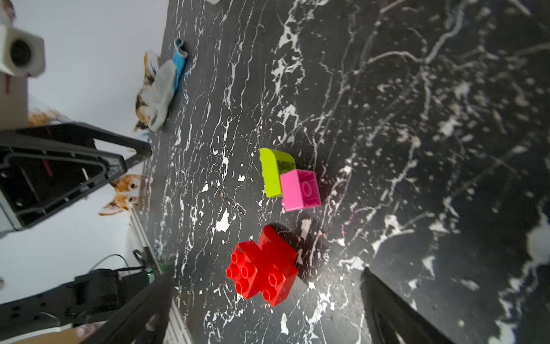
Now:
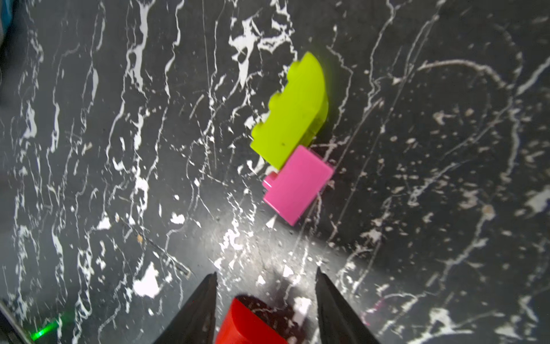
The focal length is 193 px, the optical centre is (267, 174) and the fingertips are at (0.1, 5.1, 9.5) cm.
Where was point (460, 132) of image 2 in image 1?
[394, 93]
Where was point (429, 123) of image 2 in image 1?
[375, 92]
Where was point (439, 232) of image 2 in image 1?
[386, 160]
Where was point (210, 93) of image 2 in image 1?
[261, 102]
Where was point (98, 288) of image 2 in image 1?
[198, 229]
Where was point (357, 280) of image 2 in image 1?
[338, 202]
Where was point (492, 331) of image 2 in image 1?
[427, 228]
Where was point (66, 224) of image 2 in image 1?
[187, 191]
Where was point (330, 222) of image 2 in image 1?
[321, 165]
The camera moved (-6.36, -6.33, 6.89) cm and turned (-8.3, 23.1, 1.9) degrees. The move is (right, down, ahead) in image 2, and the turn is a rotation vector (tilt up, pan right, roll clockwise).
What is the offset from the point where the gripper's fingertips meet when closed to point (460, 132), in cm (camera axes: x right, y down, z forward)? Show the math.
Same point in image 1: (394, 93)
Lens distortion: small
Corrected for the turn = (394, 93) rotated by (8.3, -23.1, -1.9) degrees = (304, 71)
Parallax in x = 304 - 460 = -156 px
Pixels from centre = 304 - 267 = 37 px
Depth = (focal length * move right - pixels from centre * move ahead) / parallax = (193 * (-6.36) - 37 * 6.89) / (-156) = (-1227.48 - 254.93) / (-156) = -1482.41 / (-156) = 9.5 cm
Right of the camera = (x - centre x) * depth / focal length = (460 - 267) * 9.5 / 193 = 9.5 cm
Down from the camera = (y - centre y) * depth / focal length = (132 - 174) * 9.5 / 193 = -2.1 cm
From the fingertips = (right, down, depth) - fingertips = (9.5, -2.1, 9.5) - (0.1, 5.1, 9.5) = (9.4, -7.2, 0.0) cm
Between the fingers? no
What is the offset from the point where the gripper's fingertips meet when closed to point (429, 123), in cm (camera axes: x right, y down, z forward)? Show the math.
Same point in image 1: (375, 92)
Lens distortion: small
Corrected for the turn = (375, 92) rotated by (8.3, -23.1, -1.9) degrees = (289, 67)
Parallax in x = 289 - 429 = -140 px
Pixels from centre = 289 - 267 = 22 px
Depth = (focal length * move right - pixels from centre * move ahead) / parallax = (193 * (-6.36) - 22 * 6.89) / (-140) = (-1227.48 - 151.58) / (-140) = -1379.06 / (-140) = 9.9 cm
Right of the camera ≈ 8.3 cm
Down from the camera ≈ -2.4 cm
From the fingertips = (right, down, depth) - fingertips = (8.3, -2.4, 9.9) - (0.1, 5.1, 9.5) = (8.2, -7.5, 0.4) cm
Between the fingers? no
